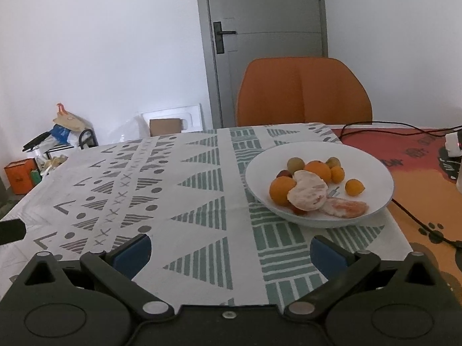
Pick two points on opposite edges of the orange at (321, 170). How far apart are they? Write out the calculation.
Physical size ≈ 3.8 cm
Opposite edges: (308, 162), (331, 176)
Apparent size = √((331 − 308)² + (176 − 162)²) = 27 px
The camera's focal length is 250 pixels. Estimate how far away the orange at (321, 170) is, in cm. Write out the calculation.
Distance = focal length × physical size / apparent size = 250 × 3.8 / 27 = 35.2 cm
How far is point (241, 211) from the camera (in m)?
0.324
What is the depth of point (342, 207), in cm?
27.3
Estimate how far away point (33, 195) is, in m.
0.418
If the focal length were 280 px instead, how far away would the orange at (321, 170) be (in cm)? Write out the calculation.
Distance = focal length × physical size / apparent size = 280 × 3.8 / 27 = 39.4 cm
